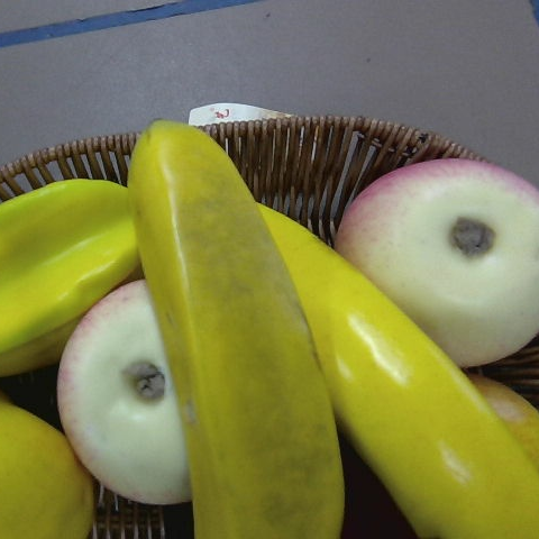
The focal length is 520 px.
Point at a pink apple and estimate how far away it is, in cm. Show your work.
Location: (116, 393)
Edges: (94, 305), (139, 501)
Size in the image = sqrt((139 - 94)**2 + (501 - 305)**2) = 201 px
Actual size ~ 6.5 cm
Distance from the camera = focal length * actual size / size in the image = 520 * 6.5 / 201 = 16.8 cm
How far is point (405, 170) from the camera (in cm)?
19.2
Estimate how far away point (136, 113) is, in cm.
28.6
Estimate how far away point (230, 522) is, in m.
0.13
